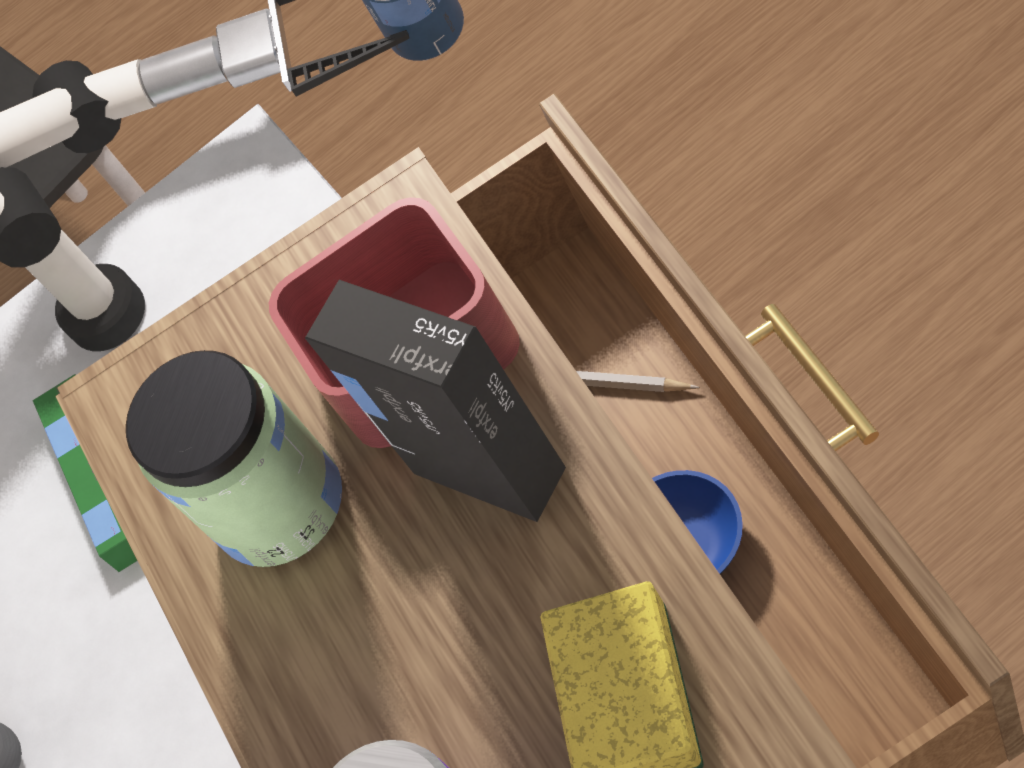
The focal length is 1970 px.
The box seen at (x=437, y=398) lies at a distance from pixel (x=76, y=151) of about 92.6 centimeters.
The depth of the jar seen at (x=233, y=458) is 101.9 centimeters.
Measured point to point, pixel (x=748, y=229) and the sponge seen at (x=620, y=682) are 166.4 centimeters apart.
